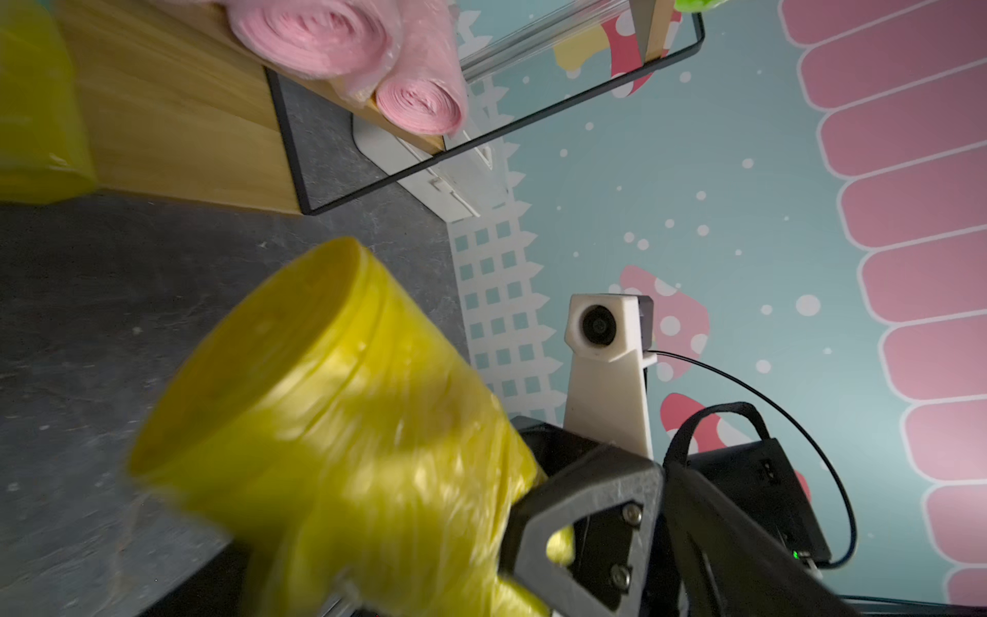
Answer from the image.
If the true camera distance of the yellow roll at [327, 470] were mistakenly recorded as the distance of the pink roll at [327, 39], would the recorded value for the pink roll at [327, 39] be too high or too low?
Too low.
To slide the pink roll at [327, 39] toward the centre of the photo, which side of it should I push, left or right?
Left.
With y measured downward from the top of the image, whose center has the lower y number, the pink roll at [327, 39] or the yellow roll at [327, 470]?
The pink roll.
